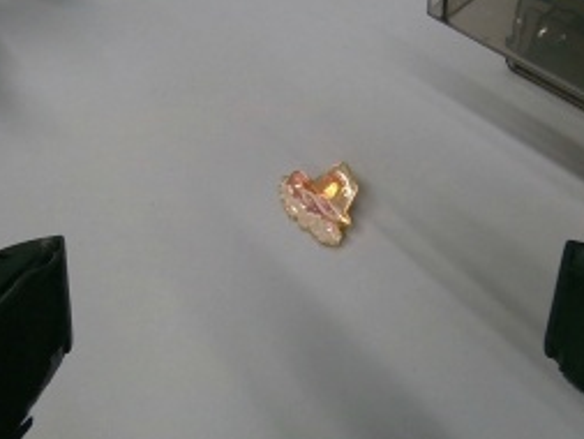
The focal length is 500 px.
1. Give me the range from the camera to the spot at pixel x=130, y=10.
30.9 cm.
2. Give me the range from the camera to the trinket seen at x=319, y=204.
20.7 cm.
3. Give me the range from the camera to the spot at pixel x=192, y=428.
17.9 cm.
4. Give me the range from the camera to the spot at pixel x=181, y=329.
19.8 cm.
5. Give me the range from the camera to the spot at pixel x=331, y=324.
18.9 cm.
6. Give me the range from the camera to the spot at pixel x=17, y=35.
32.0 cm.
